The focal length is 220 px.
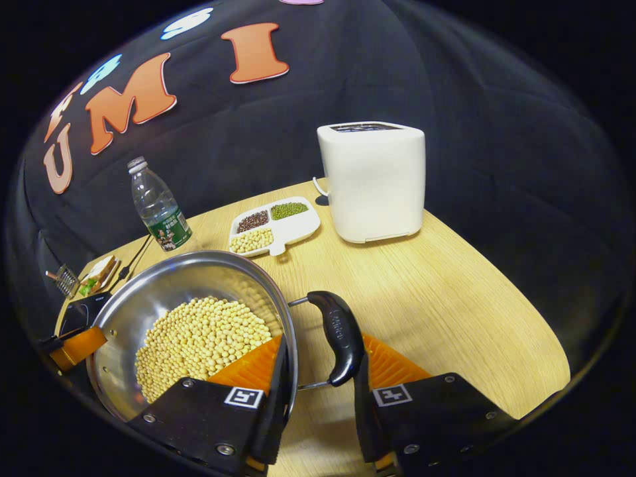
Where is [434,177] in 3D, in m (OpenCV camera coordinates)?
(0.387, -0.232, 0.600)

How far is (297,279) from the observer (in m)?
0.242

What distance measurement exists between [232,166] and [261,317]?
19.98 inches

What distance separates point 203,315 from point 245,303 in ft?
0.183

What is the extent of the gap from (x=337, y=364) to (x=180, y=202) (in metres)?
0.651

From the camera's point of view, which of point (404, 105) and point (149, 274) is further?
point (404, 105)

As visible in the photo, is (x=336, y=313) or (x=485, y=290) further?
(x=485, y=290)

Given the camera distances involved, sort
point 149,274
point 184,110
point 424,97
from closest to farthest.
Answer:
point 149,274
point 184,110
point 424,97

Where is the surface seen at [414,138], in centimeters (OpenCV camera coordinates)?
(10.0, -11.8, 18.1)

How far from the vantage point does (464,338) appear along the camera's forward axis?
13.2 centimetres

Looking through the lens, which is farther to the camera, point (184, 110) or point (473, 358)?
point (184, 110)

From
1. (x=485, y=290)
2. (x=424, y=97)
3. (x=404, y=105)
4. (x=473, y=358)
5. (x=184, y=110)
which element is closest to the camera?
(x=473, y=358)

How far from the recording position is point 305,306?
0.678 ft

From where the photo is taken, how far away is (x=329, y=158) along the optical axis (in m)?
0.214

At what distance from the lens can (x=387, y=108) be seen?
515mm

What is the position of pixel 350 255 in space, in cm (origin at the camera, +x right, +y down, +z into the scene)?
(4.1, 2.4, 26.0)

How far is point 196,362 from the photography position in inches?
5.68

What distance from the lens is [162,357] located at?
0.478 feet

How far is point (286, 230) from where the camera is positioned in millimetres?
311

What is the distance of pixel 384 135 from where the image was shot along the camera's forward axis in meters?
0.183

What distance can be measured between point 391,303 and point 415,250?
91mm

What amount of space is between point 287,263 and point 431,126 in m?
0.626

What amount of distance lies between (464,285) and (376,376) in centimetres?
16.3
